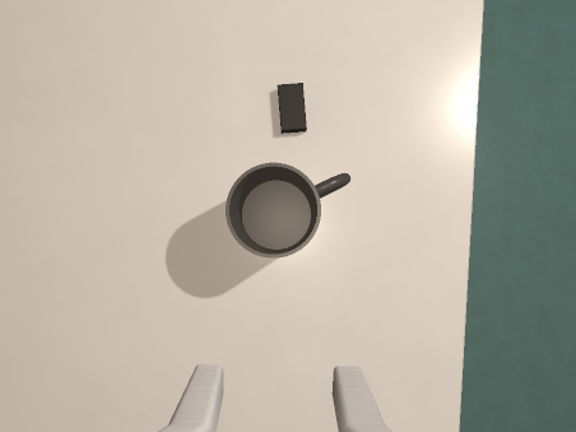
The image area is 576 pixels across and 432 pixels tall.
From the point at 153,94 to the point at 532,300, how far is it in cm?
125.1

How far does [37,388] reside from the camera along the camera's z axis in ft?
1.38

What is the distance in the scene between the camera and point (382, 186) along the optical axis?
1.411ft

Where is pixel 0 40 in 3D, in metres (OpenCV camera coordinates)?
(-0.300, -0.184, 0.435)

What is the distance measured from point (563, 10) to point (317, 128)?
51.31 inches

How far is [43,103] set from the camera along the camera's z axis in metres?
0.43

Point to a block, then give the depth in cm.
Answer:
[292,107], 41.9 cm

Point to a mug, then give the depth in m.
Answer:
(277, 208), 0.425 m

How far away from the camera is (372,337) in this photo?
0.42 meters

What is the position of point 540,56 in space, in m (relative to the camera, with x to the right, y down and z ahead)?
(0.779, -0.490, 1.277)

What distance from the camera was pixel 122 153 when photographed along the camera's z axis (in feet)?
1.41

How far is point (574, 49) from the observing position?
4.194 feet

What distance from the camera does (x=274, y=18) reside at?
0.44m

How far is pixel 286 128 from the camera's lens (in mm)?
419

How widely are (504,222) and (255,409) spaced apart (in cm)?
109.5

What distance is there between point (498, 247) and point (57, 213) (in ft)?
3.95
